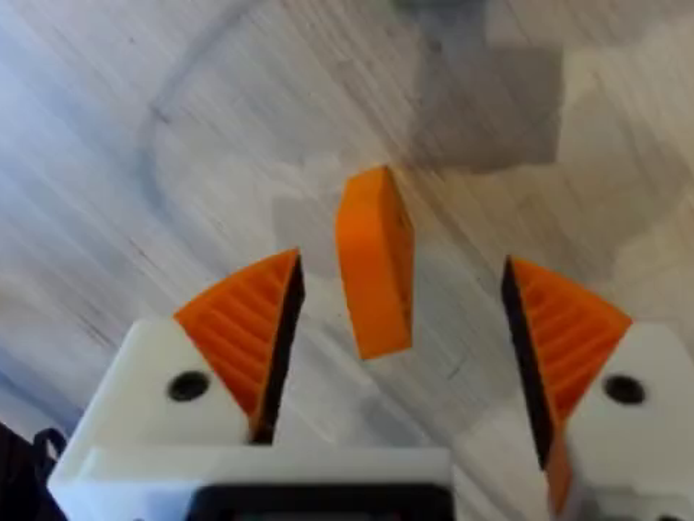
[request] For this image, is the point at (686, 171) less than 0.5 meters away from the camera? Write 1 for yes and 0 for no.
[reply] 1
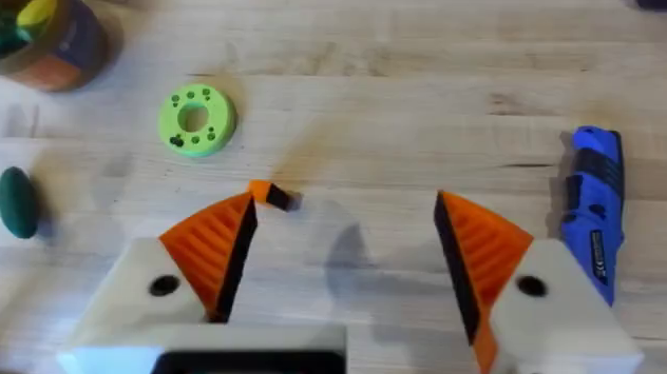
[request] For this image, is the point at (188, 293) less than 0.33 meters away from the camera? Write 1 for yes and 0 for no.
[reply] 1
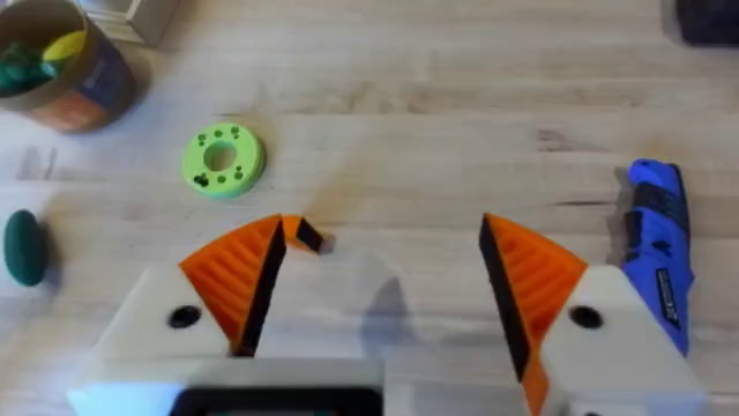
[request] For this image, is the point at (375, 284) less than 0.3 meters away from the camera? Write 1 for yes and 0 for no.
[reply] 0
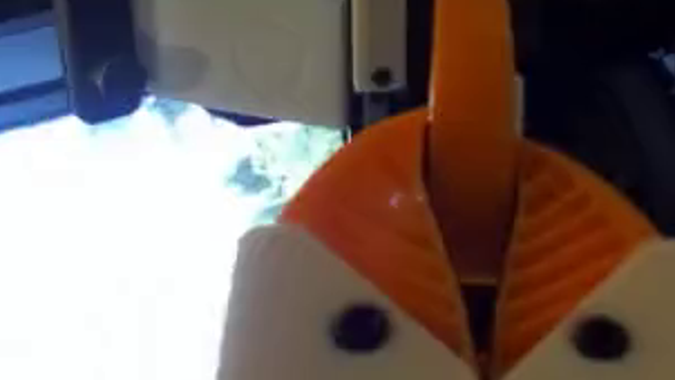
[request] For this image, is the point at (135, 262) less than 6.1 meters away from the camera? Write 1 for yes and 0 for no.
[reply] 1
